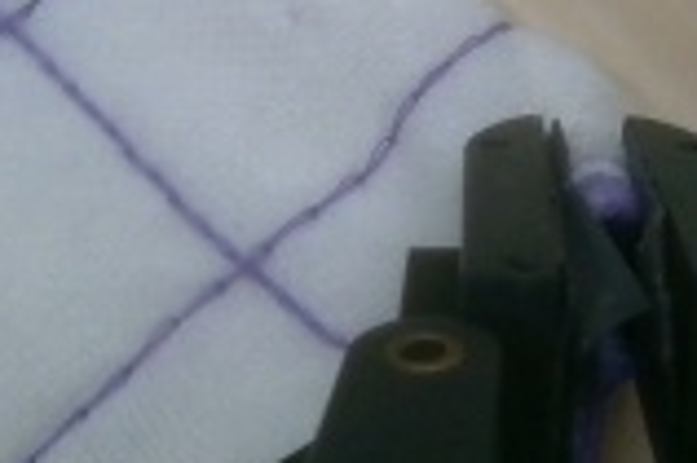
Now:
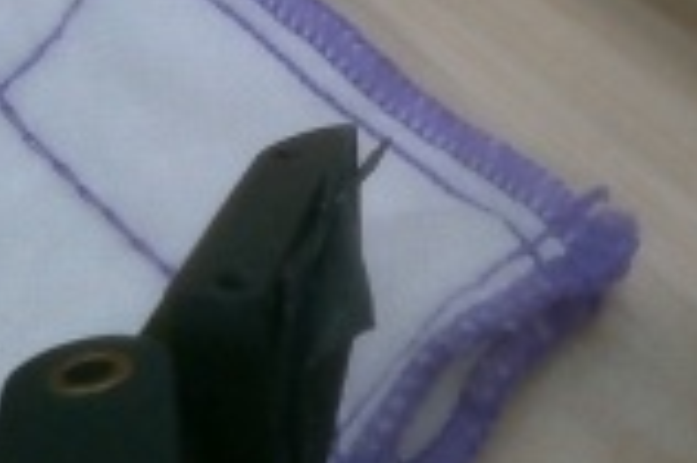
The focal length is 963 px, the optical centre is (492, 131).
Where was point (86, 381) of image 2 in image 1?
on the gripper
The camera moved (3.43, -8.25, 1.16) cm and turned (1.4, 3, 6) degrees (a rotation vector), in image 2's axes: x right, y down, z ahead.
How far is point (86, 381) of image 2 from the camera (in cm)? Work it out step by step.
In image 1: it moves with the camera, so can't triangulate
Depth ~ 6.6 cm
